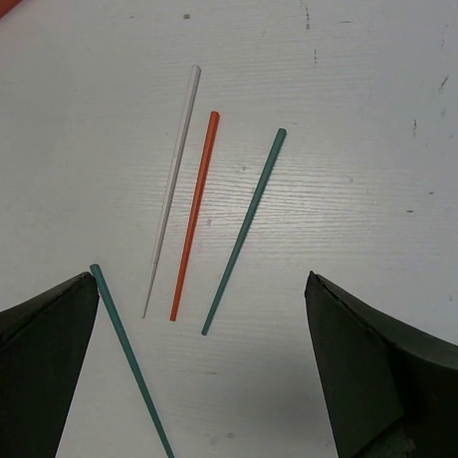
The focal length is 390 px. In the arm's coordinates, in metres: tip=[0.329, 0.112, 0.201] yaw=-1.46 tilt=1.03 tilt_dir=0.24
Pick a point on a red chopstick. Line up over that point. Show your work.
Red chopstick: pixel (194, 213)
Going straight down, the gripper lands at: (256, 286)
Offset right in the picture ≈ -0.053 m
Offset up in the picture ≈ 0.063 m
Picture right, in the arm's axes = (cos(yaw), sin(yaw)) = (cos(-1.46), sin(-1.46)) = (0.111, -0.994)
Picture up, in the arm's axes = (-sin(yaw), cos(yaw)) = (0.994, 0.111)
Move = offset right × picture right + offset up × picture up = -0.053 × (0.111, -0.994) + 0.063 × (0.994, 0.111) = (0.057, 0.060) m
New position = tip + move = (0.329, 0.112) + (0.057, 0.060) = (0.386, 0.172) m
Length of the move = √(0.057² + 0.060²) = 0.083 m
Lined up to begin with (within 0.02 m)? 0.083 ≥ 0.02, so no
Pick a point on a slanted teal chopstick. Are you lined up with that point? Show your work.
Slanted teal chopstick: pixel (132, 363)
Going straight down, the gripper lands at: (256, 286)
Offset right in the picture ≈ -0.109 m
Offset up in the picture ≈ -0.068 m
Picture right, in the arm's axes = (cos(yaw), sin(yaw)) = (cos(-1.46), sin(-1.46)) = (0.111, -0.994)
Picture up, in the arm's axes = (-sin(yaw), cos(yaw)) = (0.994, 0.111)
Move = offset right × picture right + offset up × picture up = -0.109 × (0.111, -0.994) + (-0.068) × (0.994, 0.111) = (-0.080, 0.101) m
New position = tip + move = (0.329, 0.112) + (-0.080, 0.101) = (0.249, 0.213) m
Length of the move = √((-0.080)² + 0.101²) = 0.129 m
Lined up (within 0.02 m)? 0.129 ≥ 0.02, so no
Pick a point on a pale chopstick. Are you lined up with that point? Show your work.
Pale chopstick: pixel (171, 188)
Going straight down, the gripper lands at: (256, 286)
Offset right in the picture ≈ -0.075 m
Offset up in the picture ≈ 0.087 m
Picture right, in the arm's axes = (cos(yaw), sin(yaw)) = (cos(-1.46), sin(-1.46)) = (0.111, -0.994)
Picture up, in the arm's axes = (-sin(yaw), cos(yaw)) = (0.994, 0.111)
Move = offset right × picture right + offset up × picture up = -0.075 × (0.111, -0.994) + 0.087 × (0.994, 0.111) = (0.078, 0.084) m
New position = tip + move = (0.329, 0.112) + (0.078, 0.084) = (0.407, 0.196) m
Length of the move = √(0.078² + 0.084²) = 0.115 m
Lined up (within 0.02 m)? 0.115 ≥ 0.02, so no
